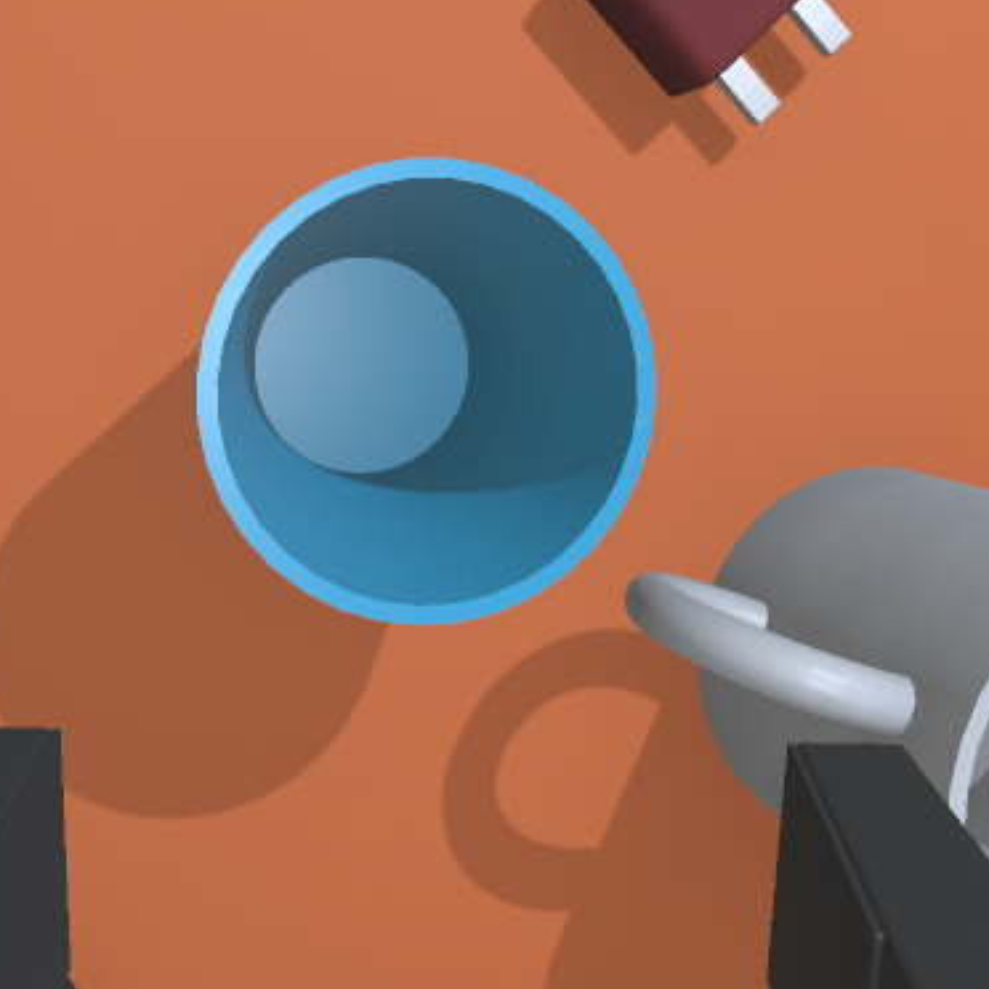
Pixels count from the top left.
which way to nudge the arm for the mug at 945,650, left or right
Right, judging by the image.

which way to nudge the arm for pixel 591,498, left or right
Right, judging by the image.

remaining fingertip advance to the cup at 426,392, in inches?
Still 7.2in.

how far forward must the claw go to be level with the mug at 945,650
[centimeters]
11.2cm from the fingertips.

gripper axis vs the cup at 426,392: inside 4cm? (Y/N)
Y

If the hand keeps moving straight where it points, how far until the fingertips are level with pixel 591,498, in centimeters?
11.8cm along the approach axis.

